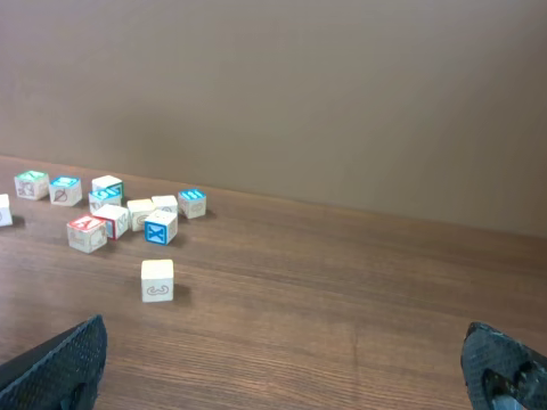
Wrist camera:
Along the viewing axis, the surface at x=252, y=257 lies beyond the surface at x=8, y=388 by 16 in.
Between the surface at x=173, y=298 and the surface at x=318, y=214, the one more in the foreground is the surface at x=173, y=298.
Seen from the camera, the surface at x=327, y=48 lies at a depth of 21 in.
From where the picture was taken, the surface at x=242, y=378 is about 12 in away.
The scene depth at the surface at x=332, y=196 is 25 in.
